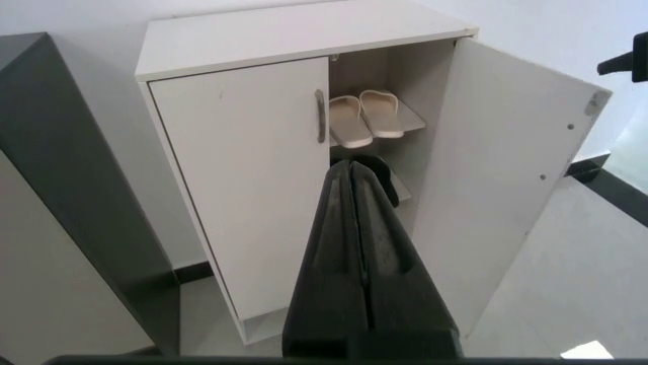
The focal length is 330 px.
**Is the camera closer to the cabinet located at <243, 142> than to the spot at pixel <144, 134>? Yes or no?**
Yes

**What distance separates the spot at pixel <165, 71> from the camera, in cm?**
It's about 41.8 cm away.

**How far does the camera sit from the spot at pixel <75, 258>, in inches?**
I'd estimate 21.8 in.

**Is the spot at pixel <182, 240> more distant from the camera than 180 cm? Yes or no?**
No

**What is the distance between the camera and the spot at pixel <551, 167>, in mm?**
463 mm or so.

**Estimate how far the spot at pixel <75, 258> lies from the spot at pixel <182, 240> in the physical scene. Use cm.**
~43.7 cm

